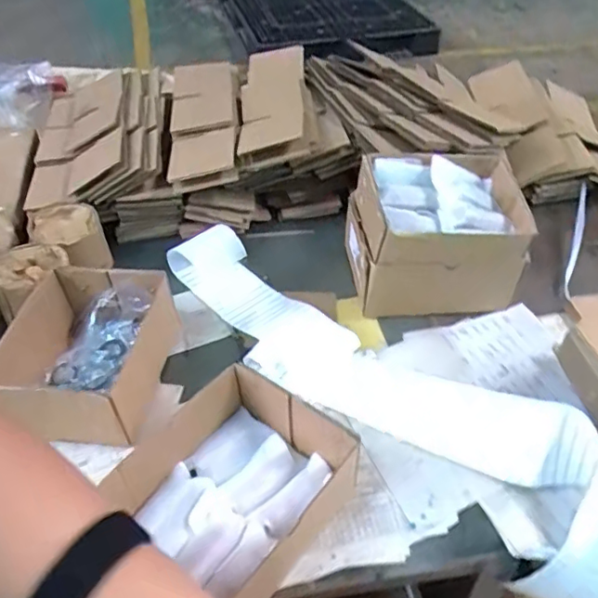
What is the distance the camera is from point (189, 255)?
0.824 m

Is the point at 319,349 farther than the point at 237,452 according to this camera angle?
Yes

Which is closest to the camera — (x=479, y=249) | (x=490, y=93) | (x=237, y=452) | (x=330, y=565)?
(x=330, y=565)

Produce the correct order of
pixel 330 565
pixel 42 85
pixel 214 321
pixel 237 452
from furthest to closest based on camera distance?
pixel 42 85
pixel 214 321
pixel 237 452
pixel 330 565

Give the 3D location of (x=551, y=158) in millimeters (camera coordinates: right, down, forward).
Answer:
(374, -209, 879)

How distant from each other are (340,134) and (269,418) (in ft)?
1.452

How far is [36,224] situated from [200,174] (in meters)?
0.227

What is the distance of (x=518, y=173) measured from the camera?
0.913m

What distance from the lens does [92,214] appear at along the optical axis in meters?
0.816

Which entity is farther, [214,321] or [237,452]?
[214,321]

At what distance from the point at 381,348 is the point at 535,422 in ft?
0.666

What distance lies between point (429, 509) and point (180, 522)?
0.235 metres

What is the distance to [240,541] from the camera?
0.525m

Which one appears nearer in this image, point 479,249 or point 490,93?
point 479,249

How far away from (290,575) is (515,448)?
0.251 meters

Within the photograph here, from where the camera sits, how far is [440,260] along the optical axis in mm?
679

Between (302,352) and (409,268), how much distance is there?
6.26 inches

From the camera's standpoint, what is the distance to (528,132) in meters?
0.920

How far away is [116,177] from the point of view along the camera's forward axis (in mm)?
801

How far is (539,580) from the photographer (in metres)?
0.539

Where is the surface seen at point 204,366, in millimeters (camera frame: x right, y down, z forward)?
(-117, 83, 735)

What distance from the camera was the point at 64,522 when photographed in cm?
25.3

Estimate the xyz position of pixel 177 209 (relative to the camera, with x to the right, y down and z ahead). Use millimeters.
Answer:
(-174, -128, 853)
